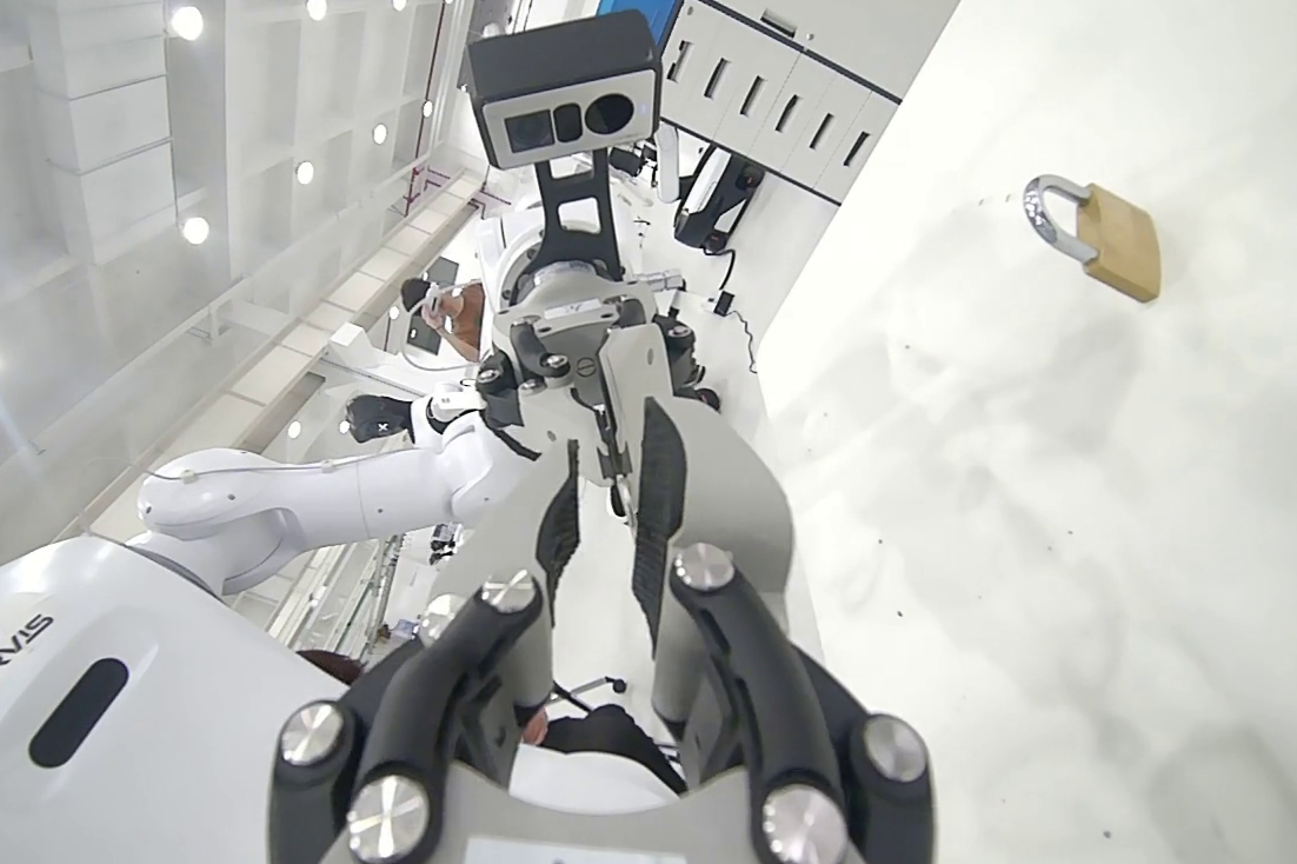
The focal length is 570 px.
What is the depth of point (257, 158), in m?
4.314
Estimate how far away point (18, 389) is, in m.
3.146
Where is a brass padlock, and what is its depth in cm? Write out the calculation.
Pixel: (1105, 236)
Edges: (1022, 190), (1162, 269)
Span in the image = √((1162 − 1022)² + (269 − 190)²) = 161 px
Actual span ≈ 6.5 cm
Distance from the camera = focal length × actual span ÷ span in the image = 570 × 6.5 ÷ 161 = 23.0 cm
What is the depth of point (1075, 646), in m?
0.208
